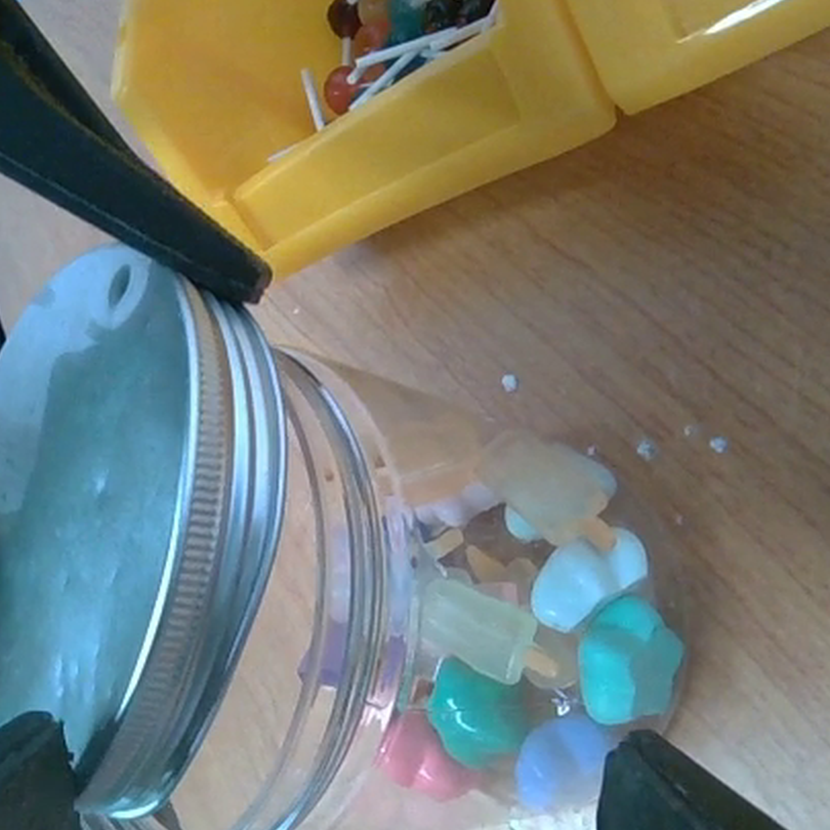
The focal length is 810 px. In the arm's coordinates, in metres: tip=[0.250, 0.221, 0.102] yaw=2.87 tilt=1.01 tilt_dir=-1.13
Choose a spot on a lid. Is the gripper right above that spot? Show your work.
Lid: at (121, 490)
Spot straight below the gripper: (480, 757)
Offset right in the image ≈ -0.016 m
Offset up in the image ≈ 0.033 m
Image right, in the arm's axes = (cos(yaw), sin(yaw)) = (cos(2.87), sin(2.87)) = (-0.963, 0.268)
Image up, in the arm's axes = (-sin(yaw), cos(yaw)) = (-0.268, -0.963)
Move = offset right × image right + offset up × image up = -0.016 × (-0.963, 0.268) + 0.033 × (-0.268, -0.963) = (0.007, -0.036) m
Target = tip + move = (0.250, 0.221) + (0.007, -0.036) = (0.257, 0.185) m
Length of the move = √(0.007² + (-0.036)²) = 0.037 m
Lined up (within 0.02 m)? 0.037 ≥ 0.02, so no
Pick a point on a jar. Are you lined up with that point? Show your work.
Jar: at (326, 613)
Spot straight below the gripper: (480, 757)
Offset right in the image ≈ 0.000 m
Offset up in the image ≈ 0.018 m
Image right, in the arm's axes = (cos(yaw), sin(yaw)) = (cos(2.87), sin(2.87)) = (-0.963, 0.268)
Image up, in the arm's axes = (-sin(yaw), cos(yaw)) = (-0.268, -0.963)
Move = offset right × image right + offset up × image up = 0.000 × (-0.963, 0.268) + 0.018 × (-0.268, -0.963) = (-0.005, -0.017) m
Target = tip + move = (0.250, 0.221) + (-0.005, -0.017) = (0.245, 0.204) m
Length of the move = √((-0.005)² + (-0.017)²) = 0.018 m
Lined up (within 0.02 m)? 0.018 < 0.02, so yes
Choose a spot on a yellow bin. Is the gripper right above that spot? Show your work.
Yellow bin: at (208, 64)
Spot straight below the gripper: (480, 757)
Offset right in the image ≈ -0.096 m
Offset up in the image ≈ 0.183 m
Image right, in the arm's axes = (cos(yaw), sin(yaw)) = (cos(2.87), sin(2.87)) = (-0.963, 0.268)
Image up, in the arm's axes = (-sin(yaw), cos(yaw)) = (-0.268, -0.963)
Move = offset right × image right + offset up × image up = -0.096 × (-0.963, 0.268) + 0.183 × (-0.268, -0.963) = (0.043, -0.202) m
Target = tip + move = (0.250, 0.221) + (0.043, -0.202) = (0.293, 0.019) m
Length of the move = √(0.043² + (-0.202)²) = 0.207 m
Lined up (within 0.02 m)? 0.207 ≥ 0.02, so no
